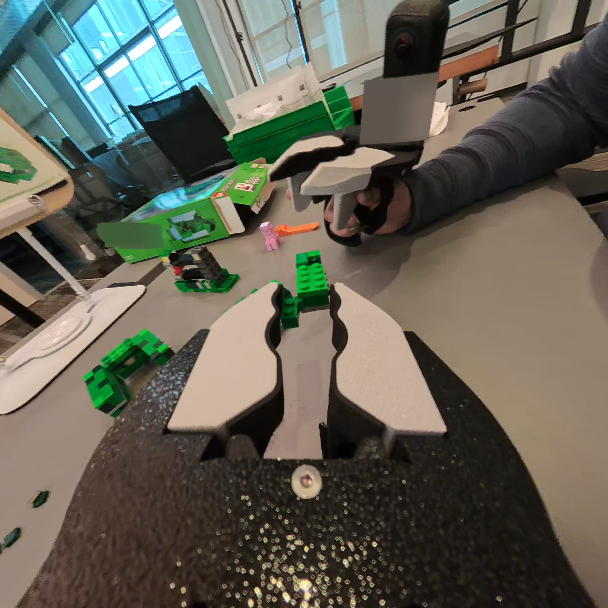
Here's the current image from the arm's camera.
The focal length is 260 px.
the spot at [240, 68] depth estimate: 138.3 in
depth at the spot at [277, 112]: 22.6 in
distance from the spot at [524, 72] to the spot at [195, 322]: 171.3 in
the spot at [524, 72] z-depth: 109.1 in
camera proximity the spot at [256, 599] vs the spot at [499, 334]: the spot at [256, 599]
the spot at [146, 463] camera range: 2.2 in
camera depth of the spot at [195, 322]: 12.1 in
